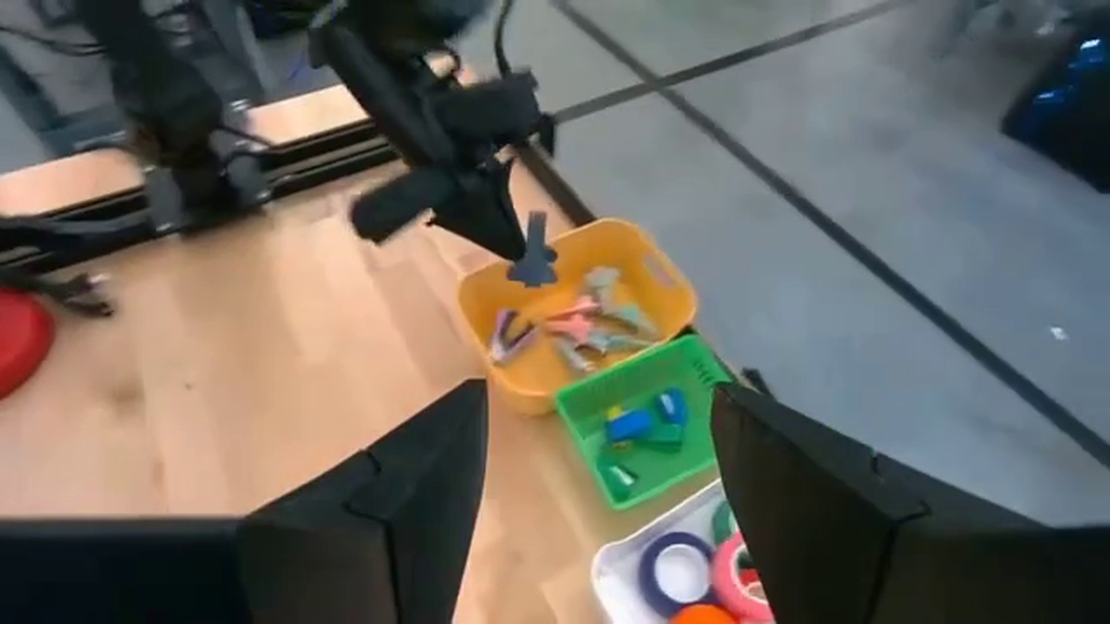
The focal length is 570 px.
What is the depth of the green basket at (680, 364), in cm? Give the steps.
Physical span: about 11.6 cm
Opposite edges: (627, 360), (685, 477)
Apparent span = sqrt((685 - 627)^2 + (477 - 360)^2) = 131 px
Distance from the camera = focal length * physical span / apparent span = 570 * 11.6 / 131 = 50.5 cm
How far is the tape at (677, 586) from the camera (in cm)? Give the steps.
Physical span: about 5.5 cm
Opposite edges: (639, 575), (710, 575)
Apparent span = 710 - 639 = 71 px
Distance from the camera = focal length * physical span / apparent span = 570 * 5.5 / 71 = 44.2 cm
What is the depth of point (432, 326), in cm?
59.0
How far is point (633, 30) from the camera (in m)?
2.607
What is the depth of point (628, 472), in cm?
50.0
